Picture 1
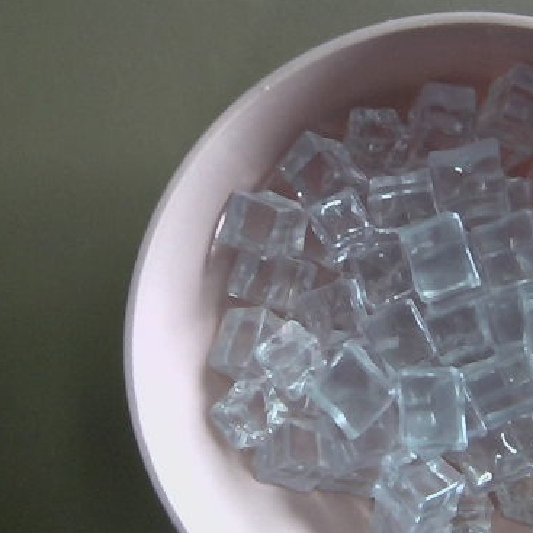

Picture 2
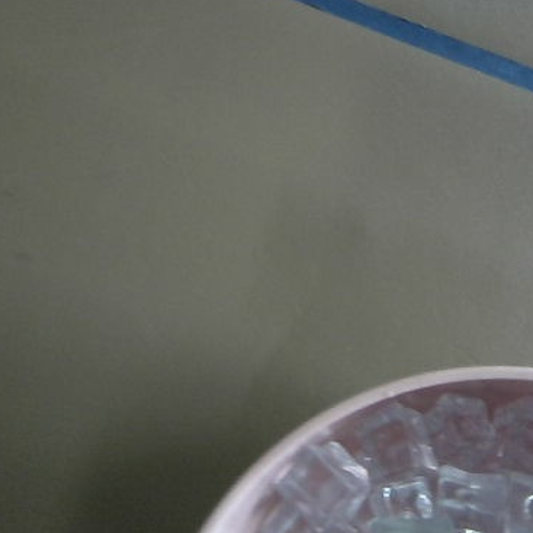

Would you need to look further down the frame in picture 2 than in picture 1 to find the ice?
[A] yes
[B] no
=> A
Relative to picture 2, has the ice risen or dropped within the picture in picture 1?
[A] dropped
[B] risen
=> B
